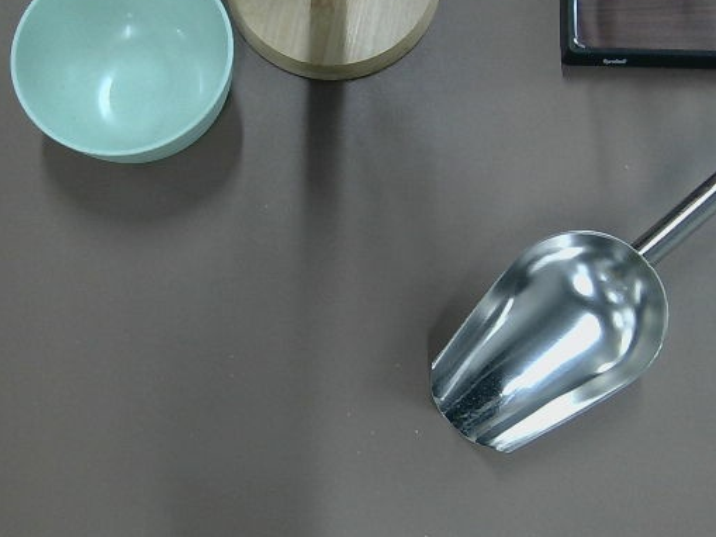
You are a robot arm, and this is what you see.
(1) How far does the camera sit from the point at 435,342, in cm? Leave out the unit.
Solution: 41.8
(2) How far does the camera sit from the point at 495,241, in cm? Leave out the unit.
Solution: 43.2
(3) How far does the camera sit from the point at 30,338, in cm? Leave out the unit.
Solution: 41.8
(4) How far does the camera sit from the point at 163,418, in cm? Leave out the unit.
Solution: 40.7
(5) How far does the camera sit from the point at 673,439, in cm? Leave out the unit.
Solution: 40.4
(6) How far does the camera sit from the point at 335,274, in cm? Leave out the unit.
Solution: 42.7
